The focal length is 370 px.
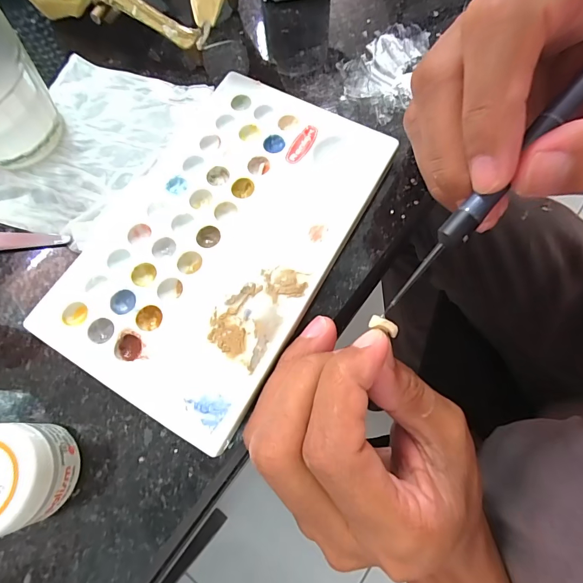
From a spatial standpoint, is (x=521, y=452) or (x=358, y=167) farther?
(x=521, y=452)

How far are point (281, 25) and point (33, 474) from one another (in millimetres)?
244

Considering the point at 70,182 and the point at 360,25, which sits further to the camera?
the point at 360,25

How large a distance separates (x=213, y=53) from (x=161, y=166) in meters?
0.08

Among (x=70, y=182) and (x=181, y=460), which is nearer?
(x=181, y=460)

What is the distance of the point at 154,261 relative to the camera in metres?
0.15

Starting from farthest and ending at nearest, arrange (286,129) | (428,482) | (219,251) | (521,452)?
(521,452)
(286,129)
(219,251)
(428,482)

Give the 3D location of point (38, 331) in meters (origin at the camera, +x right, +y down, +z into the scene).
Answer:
(-0.099, 0.016, 0.144)

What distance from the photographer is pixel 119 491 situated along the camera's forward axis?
0.441 ft

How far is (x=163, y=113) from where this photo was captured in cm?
19.3

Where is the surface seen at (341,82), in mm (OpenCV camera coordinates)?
(26, -112, 196)

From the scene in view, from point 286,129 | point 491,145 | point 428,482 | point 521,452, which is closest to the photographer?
point 491,145

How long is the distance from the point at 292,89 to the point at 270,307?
0.406 ft

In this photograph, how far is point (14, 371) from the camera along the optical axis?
0.494ft

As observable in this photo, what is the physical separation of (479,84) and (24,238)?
0.19 m

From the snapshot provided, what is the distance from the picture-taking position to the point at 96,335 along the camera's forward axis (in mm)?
147

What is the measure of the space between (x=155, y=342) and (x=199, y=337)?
1.7 centimetres

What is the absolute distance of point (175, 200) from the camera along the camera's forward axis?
0.17 meters

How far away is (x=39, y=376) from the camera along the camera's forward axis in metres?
0.15

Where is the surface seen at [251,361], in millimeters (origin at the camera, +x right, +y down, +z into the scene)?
(-15, 26, 138)

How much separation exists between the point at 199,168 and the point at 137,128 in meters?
0.05

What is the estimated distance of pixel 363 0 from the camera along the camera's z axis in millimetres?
217

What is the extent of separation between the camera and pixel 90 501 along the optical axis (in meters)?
0.13
